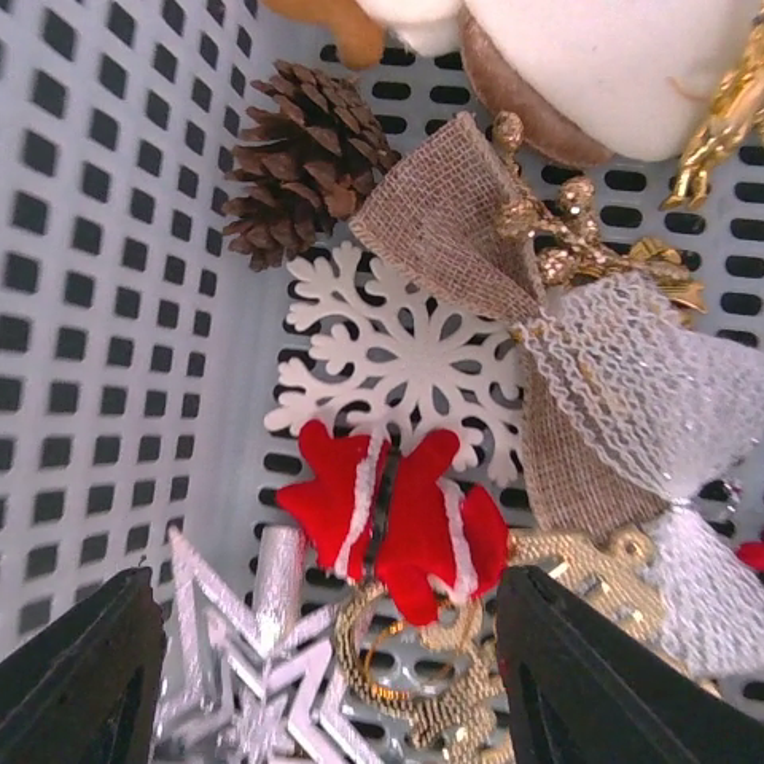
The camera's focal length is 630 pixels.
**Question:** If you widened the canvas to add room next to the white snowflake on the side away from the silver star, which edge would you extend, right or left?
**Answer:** right

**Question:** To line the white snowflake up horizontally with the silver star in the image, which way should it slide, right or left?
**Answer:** left

